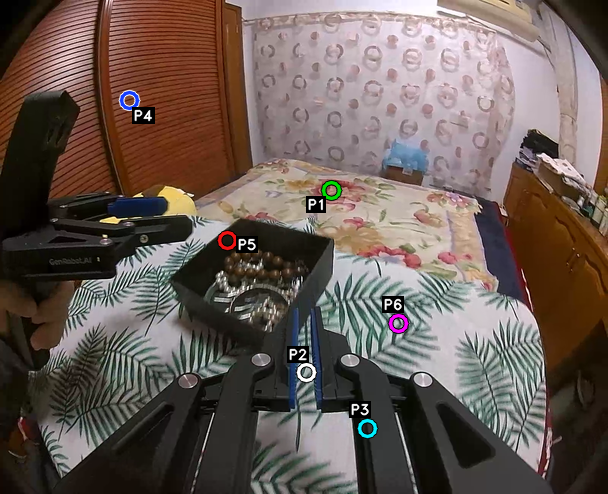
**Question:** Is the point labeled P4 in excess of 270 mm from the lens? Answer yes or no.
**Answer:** yes

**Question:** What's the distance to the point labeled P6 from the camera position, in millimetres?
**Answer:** The depth is 224 mm.

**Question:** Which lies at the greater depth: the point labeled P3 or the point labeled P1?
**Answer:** The point labeled P1, it's more distant.

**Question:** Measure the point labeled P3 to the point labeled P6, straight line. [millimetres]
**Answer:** Close to 196 mm.

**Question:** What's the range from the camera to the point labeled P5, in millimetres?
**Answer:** 278 mm, roughly.

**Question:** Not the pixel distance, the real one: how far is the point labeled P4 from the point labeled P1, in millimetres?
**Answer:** My estimate is 1054 mm.

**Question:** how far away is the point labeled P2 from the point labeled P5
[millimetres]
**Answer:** Looks like 179 mm.

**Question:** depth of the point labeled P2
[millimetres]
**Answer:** Depth: 191 mm.

